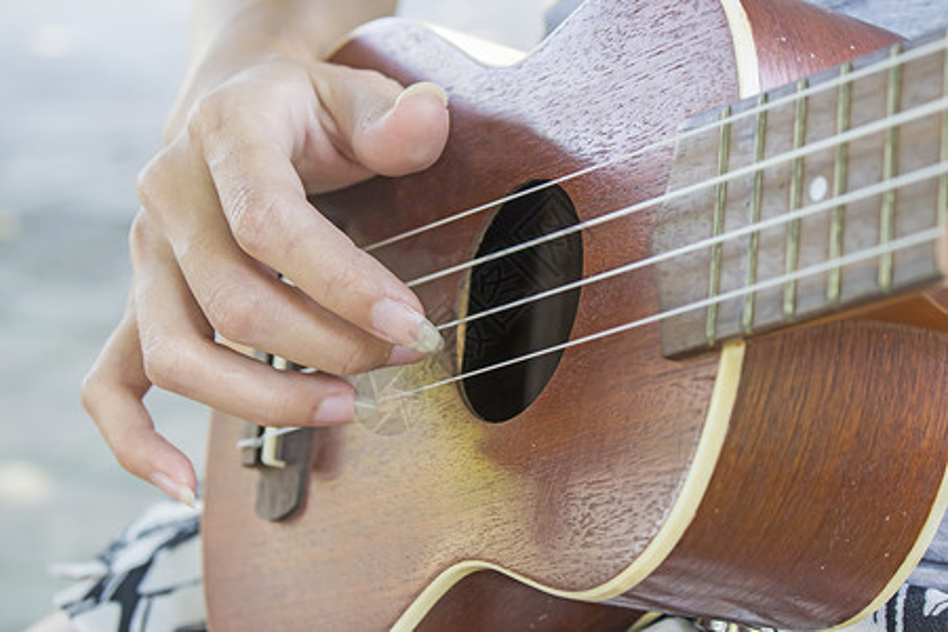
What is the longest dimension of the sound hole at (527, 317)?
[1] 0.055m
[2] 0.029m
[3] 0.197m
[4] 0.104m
[1]

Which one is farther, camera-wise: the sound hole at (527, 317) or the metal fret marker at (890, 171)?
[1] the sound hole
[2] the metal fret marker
[1]

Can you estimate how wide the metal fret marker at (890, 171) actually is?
0.002m

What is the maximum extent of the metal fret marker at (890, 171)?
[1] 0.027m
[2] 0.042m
[2]

